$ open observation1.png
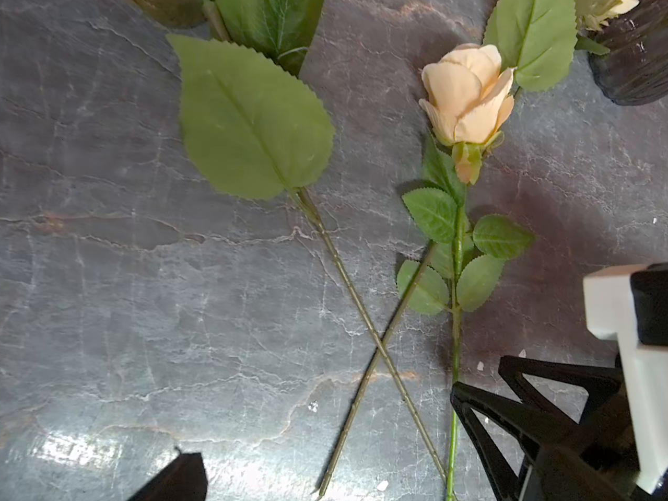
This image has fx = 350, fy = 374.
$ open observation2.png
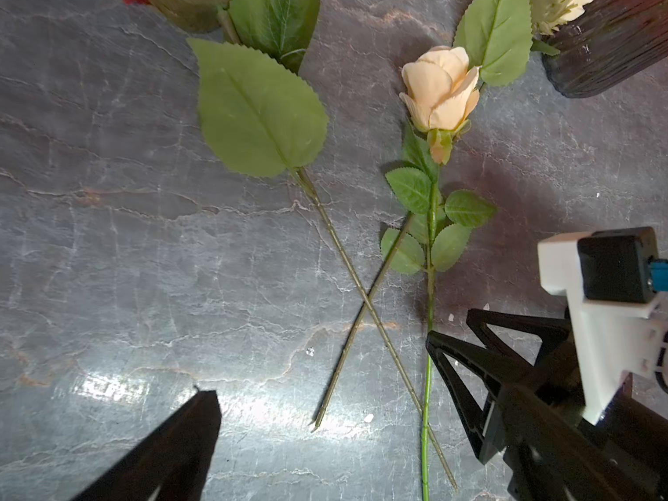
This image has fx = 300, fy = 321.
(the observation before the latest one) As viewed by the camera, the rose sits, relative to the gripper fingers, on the right.
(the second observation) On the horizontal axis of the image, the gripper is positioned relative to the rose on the left.
